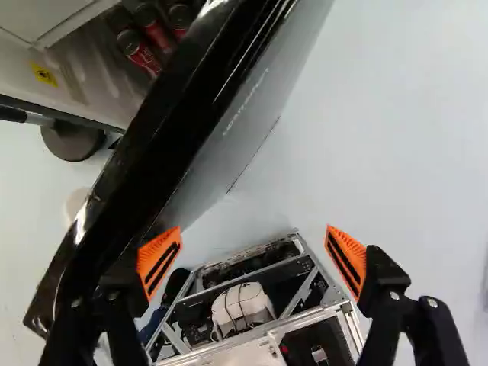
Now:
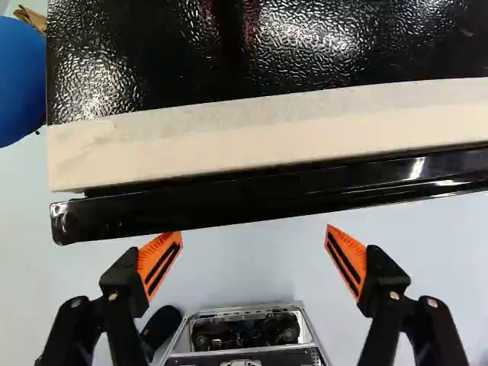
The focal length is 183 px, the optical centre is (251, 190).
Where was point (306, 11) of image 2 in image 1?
out of view
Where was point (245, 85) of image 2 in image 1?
out of view
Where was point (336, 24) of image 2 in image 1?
out of view
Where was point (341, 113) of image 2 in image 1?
out of view
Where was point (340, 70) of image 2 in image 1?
out of view
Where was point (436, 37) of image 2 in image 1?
out of view
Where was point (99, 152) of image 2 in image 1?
out of view
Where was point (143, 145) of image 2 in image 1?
out of view
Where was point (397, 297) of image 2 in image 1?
on the gripper
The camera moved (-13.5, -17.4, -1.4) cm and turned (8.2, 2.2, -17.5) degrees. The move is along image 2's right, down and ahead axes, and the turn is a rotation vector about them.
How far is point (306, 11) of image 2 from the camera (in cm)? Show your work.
In image 1: out of view, so can't triangulate
Depth by eye ≈ 13.6 cm
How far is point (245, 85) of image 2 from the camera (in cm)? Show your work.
In image 1: out of view, so can't triangulate
Depth by eye ≈ 13.4 cm
